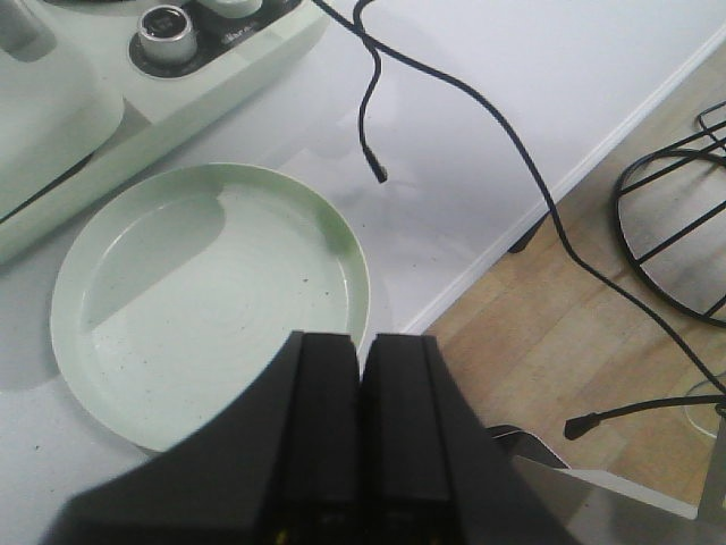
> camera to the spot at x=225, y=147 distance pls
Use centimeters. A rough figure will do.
41 cm
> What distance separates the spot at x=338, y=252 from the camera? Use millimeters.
369 mm
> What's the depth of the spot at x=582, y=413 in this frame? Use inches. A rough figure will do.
46 in
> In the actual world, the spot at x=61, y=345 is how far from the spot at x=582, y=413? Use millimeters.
1101 mm
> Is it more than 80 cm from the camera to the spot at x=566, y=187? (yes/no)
No
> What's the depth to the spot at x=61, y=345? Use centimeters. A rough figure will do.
31 cm
